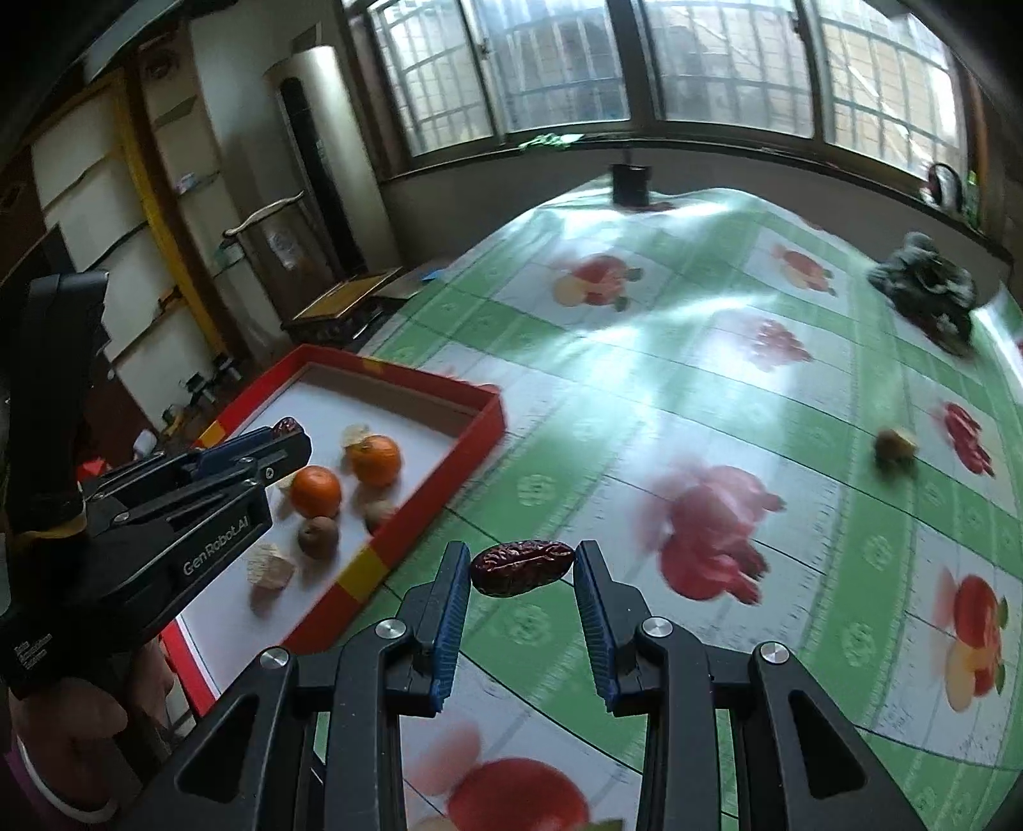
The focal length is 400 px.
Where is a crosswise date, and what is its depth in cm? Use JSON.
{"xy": [522, 566], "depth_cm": 11.4}
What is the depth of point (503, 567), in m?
0.11
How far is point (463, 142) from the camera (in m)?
1.40
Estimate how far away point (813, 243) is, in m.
0.37
